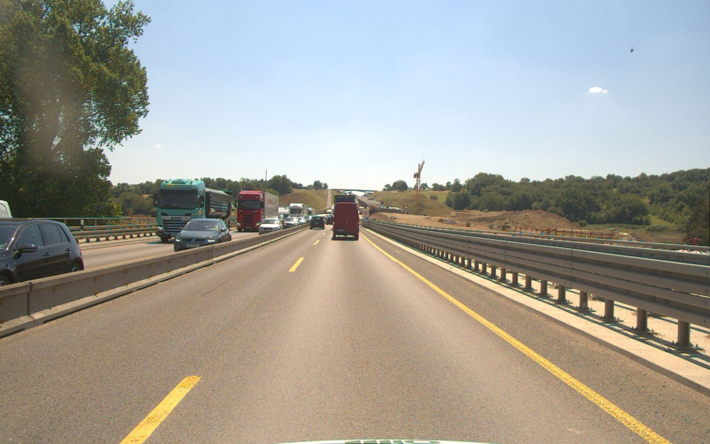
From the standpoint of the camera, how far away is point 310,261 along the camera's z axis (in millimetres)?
21302

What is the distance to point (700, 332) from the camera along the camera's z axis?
318 inches

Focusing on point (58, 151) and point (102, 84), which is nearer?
point (102, 84)

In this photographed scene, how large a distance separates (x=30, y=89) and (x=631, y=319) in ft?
177

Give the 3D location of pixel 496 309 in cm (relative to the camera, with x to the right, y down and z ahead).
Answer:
(239, 153, 1056)

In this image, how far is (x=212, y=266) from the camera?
1869 cm

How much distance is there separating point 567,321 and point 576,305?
1759 millimetres

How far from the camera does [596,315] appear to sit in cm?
951

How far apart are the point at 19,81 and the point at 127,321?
4930cm

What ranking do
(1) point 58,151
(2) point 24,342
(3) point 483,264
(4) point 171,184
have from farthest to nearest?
1. (1) point 58,151
2. (4) point 171,184
3. (3) point 483,264
4. (2) point 24,342

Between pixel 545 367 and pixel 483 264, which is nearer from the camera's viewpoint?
pixel 545 367

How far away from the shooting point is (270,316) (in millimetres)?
9380

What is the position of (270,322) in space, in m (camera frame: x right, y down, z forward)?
(-1.34, 1.47, 8.83)

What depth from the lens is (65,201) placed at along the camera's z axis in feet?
163

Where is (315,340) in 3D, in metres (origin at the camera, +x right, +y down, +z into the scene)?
(-0.58, 1.48, 7.61)

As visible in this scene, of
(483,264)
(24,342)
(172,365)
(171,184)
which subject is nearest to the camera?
(172,365)

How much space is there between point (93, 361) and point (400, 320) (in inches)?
177

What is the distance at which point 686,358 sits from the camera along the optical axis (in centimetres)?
654

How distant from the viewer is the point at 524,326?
885cm

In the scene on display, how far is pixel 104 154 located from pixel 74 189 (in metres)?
11.1

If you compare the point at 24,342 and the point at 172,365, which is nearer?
the point at 172,365

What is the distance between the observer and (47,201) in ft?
180

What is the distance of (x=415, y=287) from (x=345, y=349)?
266 inches
